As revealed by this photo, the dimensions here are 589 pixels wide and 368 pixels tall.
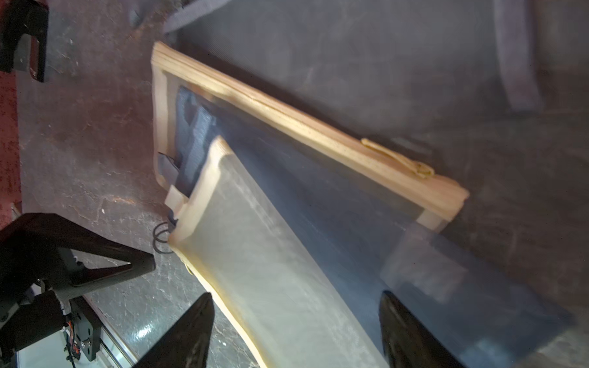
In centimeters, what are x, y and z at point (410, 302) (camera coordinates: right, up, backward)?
(5.9, -5.7, -11.3)

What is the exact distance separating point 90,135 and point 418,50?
371 millimetres

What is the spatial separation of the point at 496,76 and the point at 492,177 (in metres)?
0.042

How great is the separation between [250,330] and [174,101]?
0.178 m

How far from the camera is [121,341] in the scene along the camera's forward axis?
0.975 feet

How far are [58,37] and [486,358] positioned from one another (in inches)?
20.82

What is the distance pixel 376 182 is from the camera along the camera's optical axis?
12.0cm

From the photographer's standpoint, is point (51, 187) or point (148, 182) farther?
point (51, 187)

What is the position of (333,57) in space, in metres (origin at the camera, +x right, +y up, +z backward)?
(0.023, 0.071, -0.131)

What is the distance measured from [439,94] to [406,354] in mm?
107

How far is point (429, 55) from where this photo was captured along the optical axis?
0.358 ft

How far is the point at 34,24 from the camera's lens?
30.3 cm

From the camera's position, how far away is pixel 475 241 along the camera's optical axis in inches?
4.27

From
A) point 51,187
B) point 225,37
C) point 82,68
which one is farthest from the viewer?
point 51,187

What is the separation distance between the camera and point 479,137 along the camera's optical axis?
0.340 feet

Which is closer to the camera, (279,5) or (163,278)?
(279,5)

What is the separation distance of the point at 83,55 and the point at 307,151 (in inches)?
13.16

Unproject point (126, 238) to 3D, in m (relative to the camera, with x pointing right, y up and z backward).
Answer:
(-0.206, -0.062, -0.266)

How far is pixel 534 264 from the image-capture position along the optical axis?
3.91 inches

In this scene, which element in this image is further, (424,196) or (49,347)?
(49,347)

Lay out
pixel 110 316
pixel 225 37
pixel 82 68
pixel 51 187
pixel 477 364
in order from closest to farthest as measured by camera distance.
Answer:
pixel 477 364, pixel 225 37, pixel 82 68, pixel 110 316, pixel 51 187

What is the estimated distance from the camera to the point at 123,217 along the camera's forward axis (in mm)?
264

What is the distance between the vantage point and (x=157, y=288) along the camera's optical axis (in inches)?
9.62
